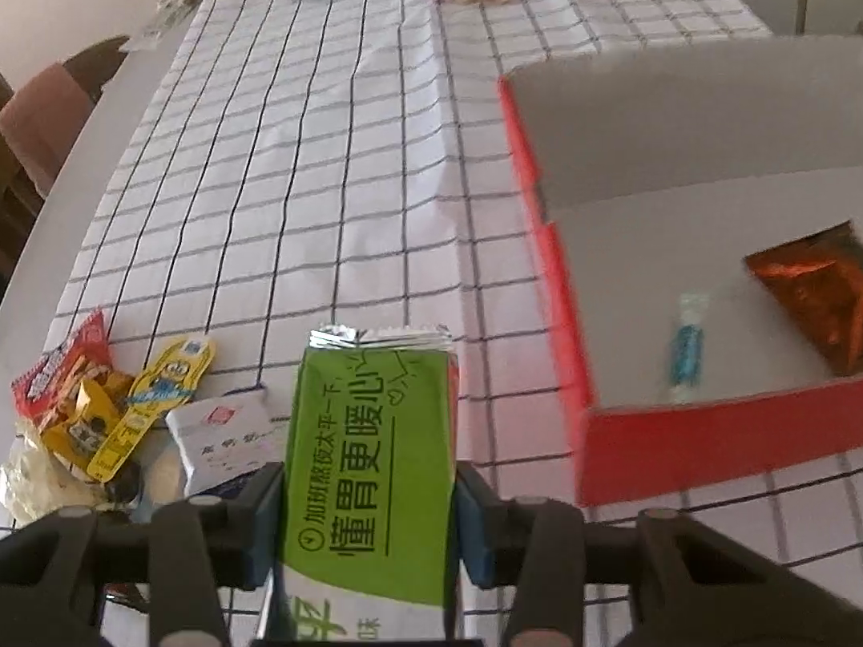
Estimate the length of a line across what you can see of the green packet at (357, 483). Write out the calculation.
Actual size ≈ 3.6 cm
Opposite edges: (285, 480), (452, 488)
Size in the image = √((452 - 285)² + (488 - 480)²) = 167 px
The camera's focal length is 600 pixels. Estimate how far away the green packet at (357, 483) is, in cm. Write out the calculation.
Distance from the camera = focal length × actual size / size in the image = 600 × 3.6 / 167 = 12.9 cm
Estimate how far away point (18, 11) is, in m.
0.963
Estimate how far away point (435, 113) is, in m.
0.453
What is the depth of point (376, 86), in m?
0.515
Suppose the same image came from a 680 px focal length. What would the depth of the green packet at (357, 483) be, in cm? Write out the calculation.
Distance from the camera = focal length × actual size / size in the image = 680 × 3.6 / 167 = 14.7 cm
